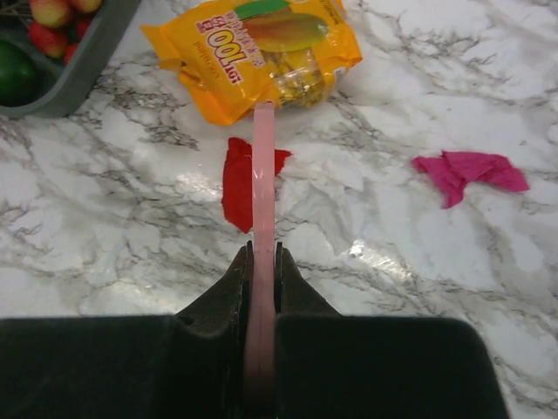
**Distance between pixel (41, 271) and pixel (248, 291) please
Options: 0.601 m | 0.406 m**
0.406 m

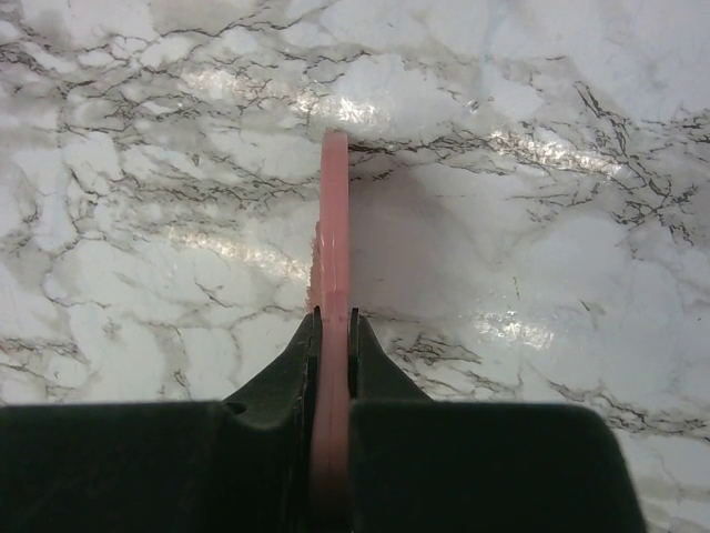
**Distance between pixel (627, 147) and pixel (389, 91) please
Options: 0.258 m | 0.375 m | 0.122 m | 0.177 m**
0.122 m

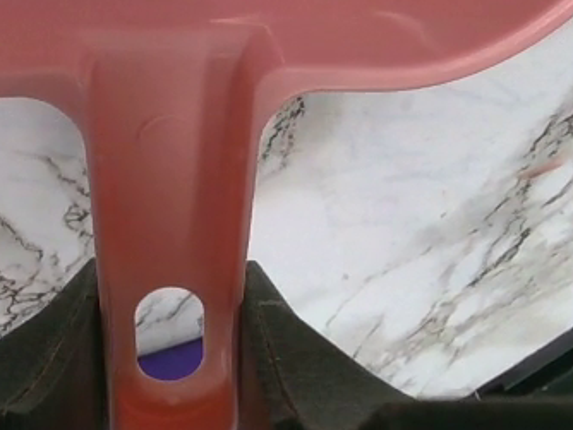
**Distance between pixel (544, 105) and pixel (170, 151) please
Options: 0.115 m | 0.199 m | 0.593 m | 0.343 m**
0.115 m

